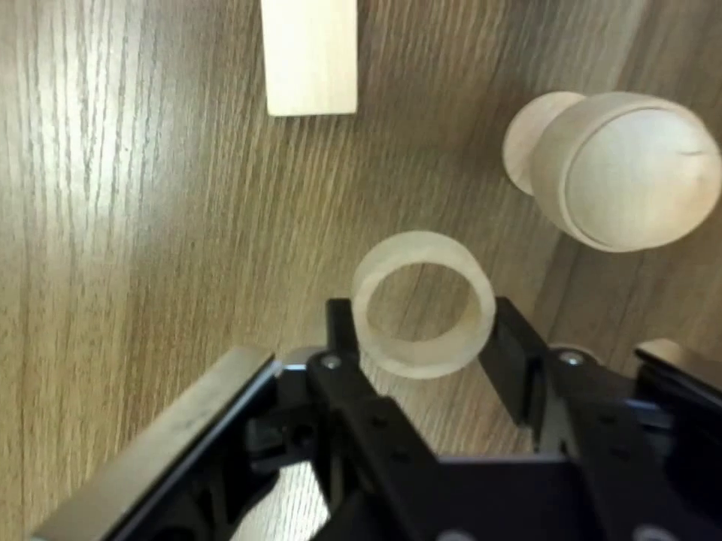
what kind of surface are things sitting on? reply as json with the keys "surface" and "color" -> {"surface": "wood-grain surface", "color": "brown"}
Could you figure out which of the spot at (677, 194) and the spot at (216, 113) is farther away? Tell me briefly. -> The farther one is the spot at (216, 113).
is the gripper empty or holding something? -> holding something
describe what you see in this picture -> a black gripper holds a pale ring over a brown wood-grain surface, with a light wooden block at the top and a rounded wooden piece on the right.
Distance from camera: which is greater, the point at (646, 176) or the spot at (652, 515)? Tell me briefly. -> The point at (646, 176), it's more distant.
